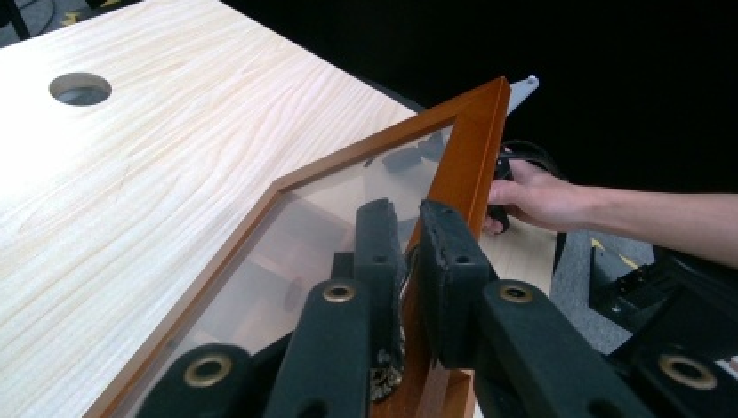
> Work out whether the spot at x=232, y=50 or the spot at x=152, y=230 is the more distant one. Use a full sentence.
Seen from the camera, of the spot at x=232, y=50 and the spot at x=152, y=230 the further one is the spot at x=232, y=50.
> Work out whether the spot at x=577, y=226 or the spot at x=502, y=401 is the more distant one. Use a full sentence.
Seen from the camera, of the spot at x=577, y=226 and the spot at x=502, y=401 the further one is the spot at x=577, y=226.
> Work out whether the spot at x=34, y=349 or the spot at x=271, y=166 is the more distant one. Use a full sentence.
Seen from the camera, of the spot at x=34, y=349 and the spot at x=271, y=166 the further one is the spot at x=271, y=166.
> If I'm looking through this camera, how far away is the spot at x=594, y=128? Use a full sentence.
The range from the camera to the spot at x=594, y=128 is 59.7 centimetres.
